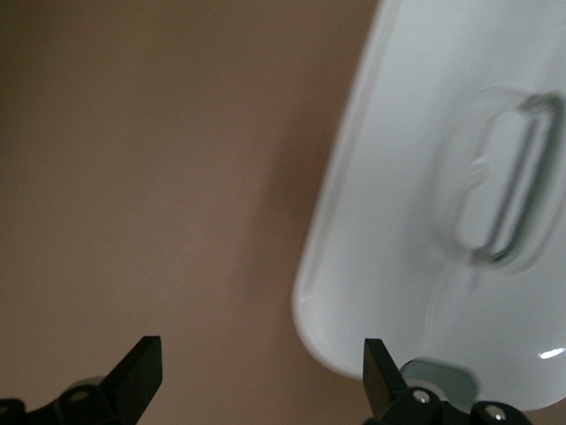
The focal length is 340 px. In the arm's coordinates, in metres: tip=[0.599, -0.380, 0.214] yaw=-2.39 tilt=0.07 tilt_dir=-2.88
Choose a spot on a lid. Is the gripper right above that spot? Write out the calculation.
Lid: at (416, 177)
Where the gripper would land: (264, 268)
Gap right in the picture: about 0.111 m
Gap up in the picture: about 0.077 m
Picture right, in the arm's axes = (cos(yaw), sin(yaw)) = (cos(-2.39), sin(-2.39)) = (-0.731, -0.683)
Picture up, in the arm's axes = (-sin(yaw), cos(yaw)) = (0.683, -0.731)
Move = gap right * picture right + gap up * picture up = 0.111 * (-0.731, -0.683) + 0.077 * (0.683, -0.731) = (-0.029, -0.132) m
Goal = tip + move = (0.599, -0.380) + (-0.029, -0.132) = (0.570, -0.512) m
Distance to move = sqrt((-0.029)^2 + (-0.132)^2) = 0.135 m
Lined up (within 0.02 m)? 0.135 >= 0.02, so no
